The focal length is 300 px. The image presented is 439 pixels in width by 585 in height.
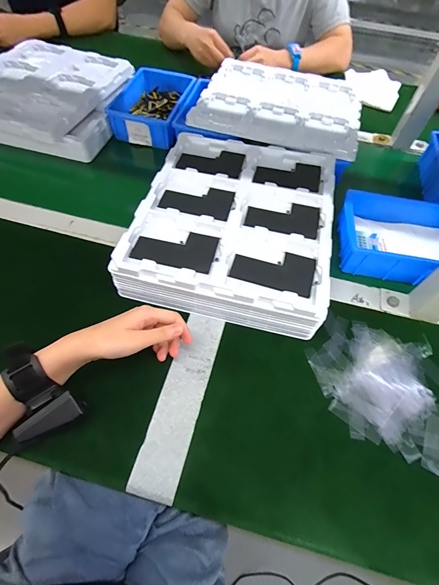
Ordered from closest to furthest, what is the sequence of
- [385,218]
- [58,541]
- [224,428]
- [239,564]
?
[224,428], [58,541], [385,218], [239,564]

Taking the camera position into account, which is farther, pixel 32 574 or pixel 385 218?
pixel 385 218

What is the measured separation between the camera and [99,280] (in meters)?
0.62

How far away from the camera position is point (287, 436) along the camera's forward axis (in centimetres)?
35.0

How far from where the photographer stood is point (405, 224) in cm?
51.9

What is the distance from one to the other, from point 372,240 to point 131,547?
0.58 m

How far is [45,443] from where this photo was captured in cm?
32.9

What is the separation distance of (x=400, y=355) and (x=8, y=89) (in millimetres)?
955

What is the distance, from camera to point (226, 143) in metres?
0.54

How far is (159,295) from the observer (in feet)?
1.33

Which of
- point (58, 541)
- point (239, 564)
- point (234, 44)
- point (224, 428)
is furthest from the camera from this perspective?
point (234, 44)

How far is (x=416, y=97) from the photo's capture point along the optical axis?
0.60 m

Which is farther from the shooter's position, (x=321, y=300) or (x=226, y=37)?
(x=226, y=37)

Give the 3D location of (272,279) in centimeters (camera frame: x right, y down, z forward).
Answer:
(6.9, -1.7, 39.1)

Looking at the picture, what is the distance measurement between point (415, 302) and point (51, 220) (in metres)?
0.59

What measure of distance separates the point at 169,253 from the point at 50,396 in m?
0.21

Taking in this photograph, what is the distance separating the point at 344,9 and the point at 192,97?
1.831 feet

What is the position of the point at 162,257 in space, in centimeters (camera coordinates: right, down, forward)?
(-7.6, -4.7, 39.8)

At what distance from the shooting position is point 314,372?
1.272 ft

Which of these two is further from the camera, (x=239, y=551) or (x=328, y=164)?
(x=239, y=551)

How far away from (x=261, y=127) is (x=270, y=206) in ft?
0.66

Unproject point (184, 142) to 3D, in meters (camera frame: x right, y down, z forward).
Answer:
(-0.062, -0.269, 0.538)

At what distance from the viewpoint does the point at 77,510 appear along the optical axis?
0.40 meters
